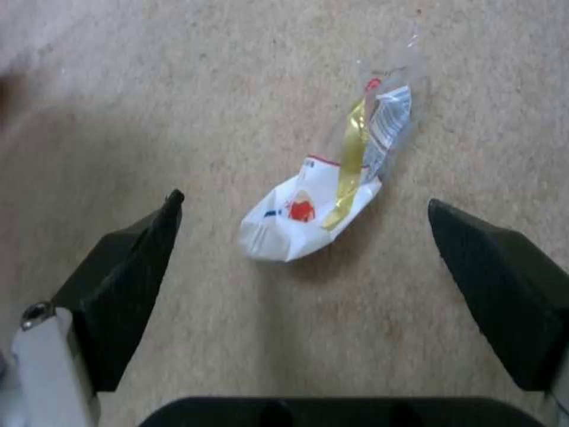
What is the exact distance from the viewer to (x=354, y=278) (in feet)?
0.487

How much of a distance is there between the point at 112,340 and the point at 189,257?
10.0 centimetres

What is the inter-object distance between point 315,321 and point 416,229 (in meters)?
0.062

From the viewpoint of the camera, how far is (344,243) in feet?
0.507

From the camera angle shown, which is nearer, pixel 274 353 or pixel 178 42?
pixel 274 353

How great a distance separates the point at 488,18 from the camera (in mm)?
172

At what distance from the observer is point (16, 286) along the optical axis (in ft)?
0.684

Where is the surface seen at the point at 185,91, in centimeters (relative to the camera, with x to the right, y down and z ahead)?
(-7.6, -7.1, 22.1)

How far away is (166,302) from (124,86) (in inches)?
6.05

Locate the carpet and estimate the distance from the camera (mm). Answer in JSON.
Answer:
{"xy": [149, 89], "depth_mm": 233}

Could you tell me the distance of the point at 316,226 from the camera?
130 millimetres

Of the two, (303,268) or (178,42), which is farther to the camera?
(178,42)

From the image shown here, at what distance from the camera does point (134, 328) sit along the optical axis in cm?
8.9

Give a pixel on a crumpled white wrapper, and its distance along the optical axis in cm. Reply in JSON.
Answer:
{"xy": [322, 195], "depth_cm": 13.4}

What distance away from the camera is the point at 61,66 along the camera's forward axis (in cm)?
27.9

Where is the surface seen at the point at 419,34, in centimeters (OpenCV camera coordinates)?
(8.5, -8.6, 18.1)

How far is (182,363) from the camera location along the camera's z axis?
0.525 feet

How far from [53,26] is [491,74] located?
40.1cm
